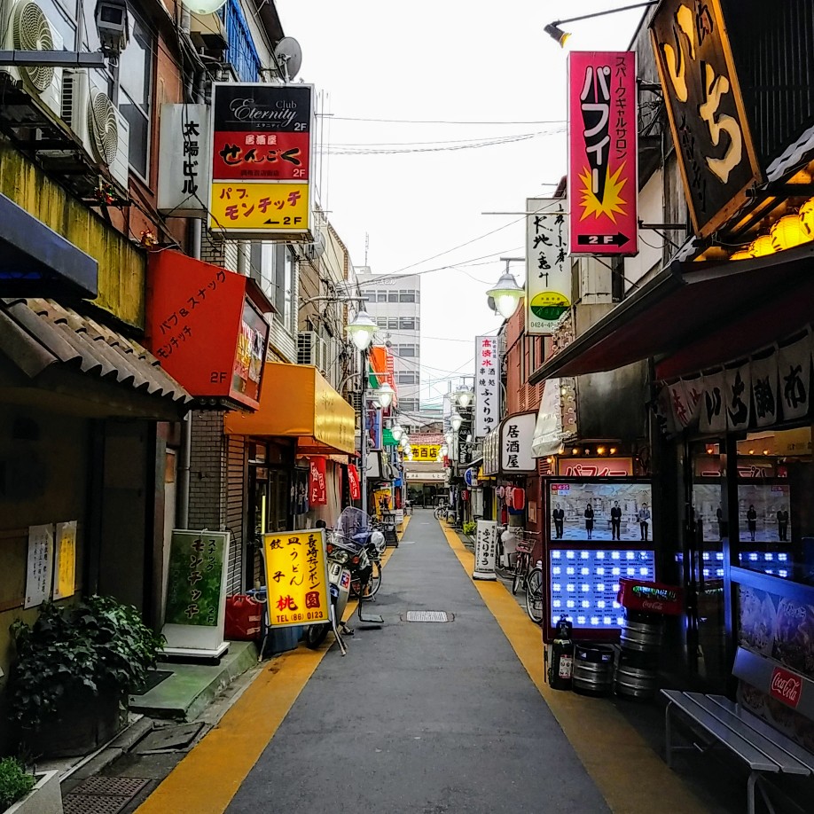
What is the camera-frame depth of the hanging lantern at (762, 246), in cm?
584.8
